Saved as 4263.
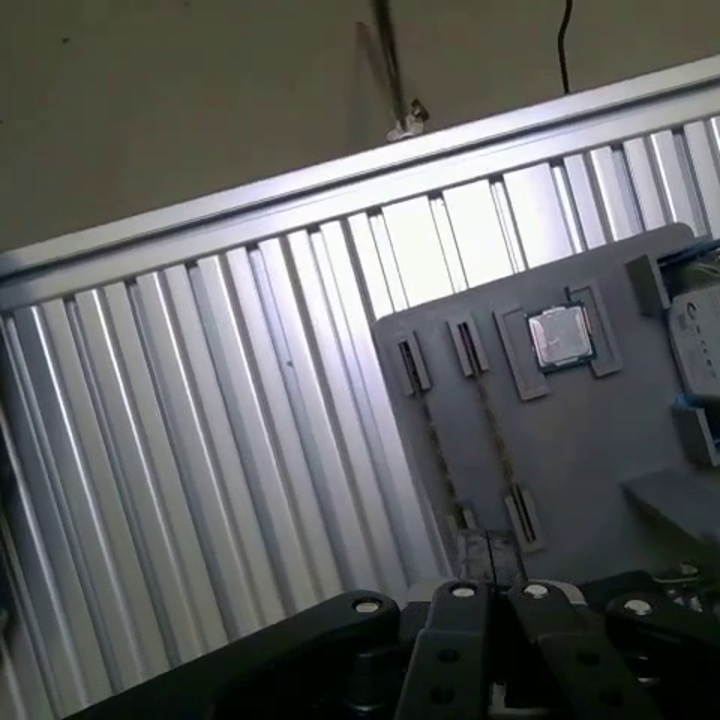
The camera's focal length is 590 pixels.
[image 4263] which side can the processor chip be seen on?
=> right
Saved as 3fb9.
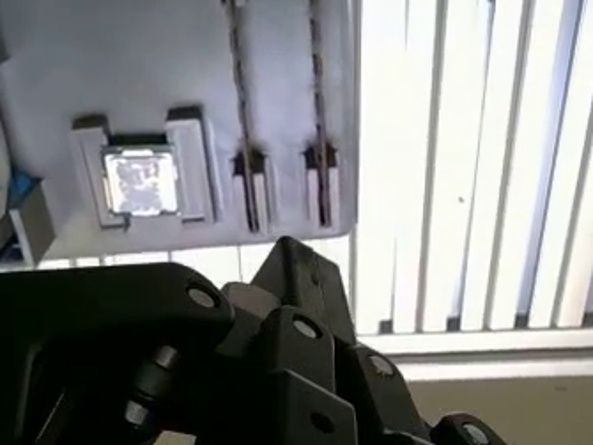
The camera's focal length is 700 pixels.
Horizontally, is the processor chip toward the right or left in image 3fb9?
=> left
